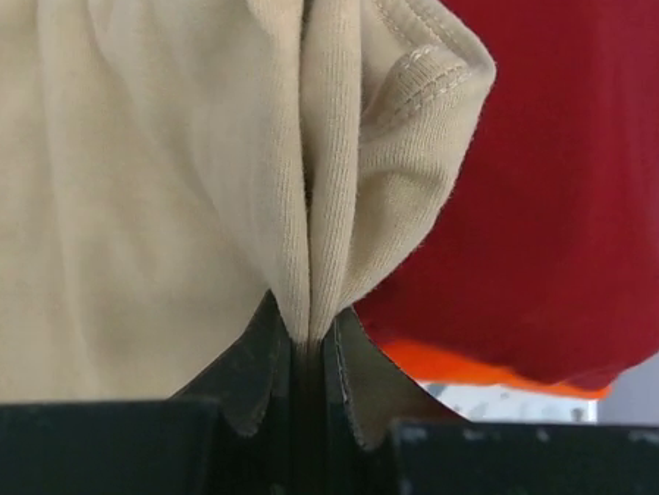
**Using depth, how far is point [207, 326] from point [352, 394]?**
4.1 inches

**Give me the range from the camera to point [22, 313].**
7.4 inches

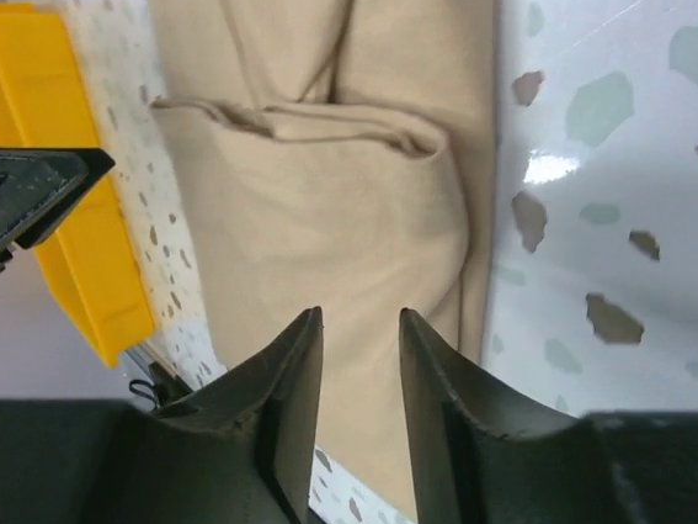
**Using depth, how far is point [368, 96] from point [341, 107]?**
0.5 inches

**Give me the range from the camera to point [424, 439].**
3.5 inches

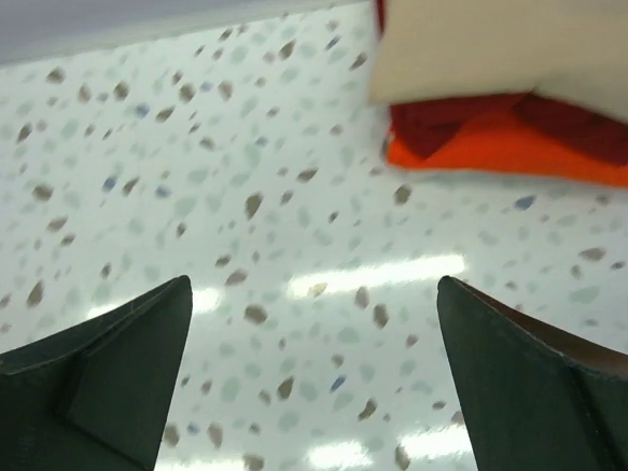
**Using depth, how far is point [121, 140] from point [133, 396]?**
15.1 inches

**Give me the range from the camera to point [133, 396].**
4.0 inches

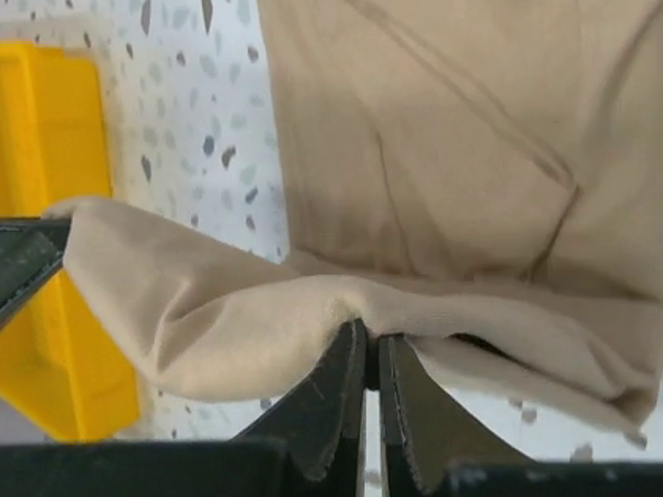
**Using depth, how far is point [2, 14] from point [649, 202]?**
25.0 inches

**Give me the range from the camera to point [98, 193].**
21.7 inches

